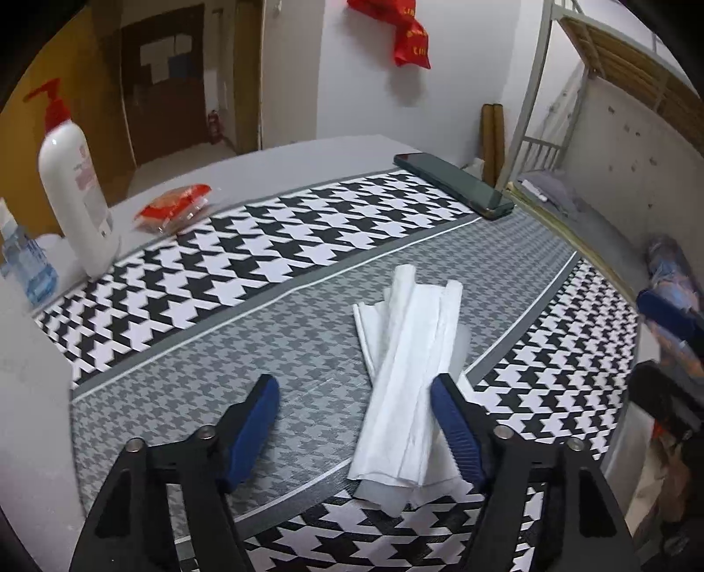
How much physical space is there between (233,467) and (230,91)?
116.50 inches

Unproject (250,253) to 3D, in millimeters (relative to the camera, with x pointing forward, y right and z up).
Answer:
(195, -80, 41)

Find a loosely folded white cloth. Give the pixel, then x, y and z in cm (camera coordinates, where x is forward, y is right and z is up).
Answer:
[408, 366], at (12.5, 2.6, -2.8)

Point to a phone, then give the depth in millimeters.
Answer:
[454,185], 286 millimeters

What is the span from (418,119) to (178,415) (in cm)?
170.2

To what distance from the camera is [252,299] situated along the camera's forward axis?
0.544 feet

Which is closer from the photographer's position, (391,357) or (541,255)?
(391,357)

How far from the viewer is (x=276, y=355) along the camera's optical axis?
0.469 ft

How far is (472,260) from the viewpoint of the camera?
214mm

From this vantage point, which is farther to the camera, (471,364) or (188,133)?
(188,133)

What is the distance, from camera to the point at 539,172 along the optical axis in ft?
3.752

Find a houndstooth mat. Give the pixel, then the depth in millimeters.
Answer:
[280,247], 200 millimeters

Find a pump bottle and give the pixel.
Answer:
(74,185)

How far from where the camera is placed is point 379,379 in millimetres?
123

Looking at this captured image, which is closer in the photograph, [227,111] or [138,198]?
[138,198]

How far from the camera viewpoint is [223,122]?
90.80 inches

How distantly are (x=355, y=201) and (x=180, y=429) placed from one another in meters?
0.240

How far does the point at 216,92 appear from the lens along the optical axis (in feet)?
7.268

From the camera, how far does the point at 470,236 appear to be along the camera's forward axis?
0.238 meters

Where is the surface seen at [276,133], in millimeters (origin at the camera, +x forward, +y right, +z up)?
(1398, -489, 1082)

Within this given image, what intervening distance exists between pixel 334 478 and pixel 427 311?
0.320 ft
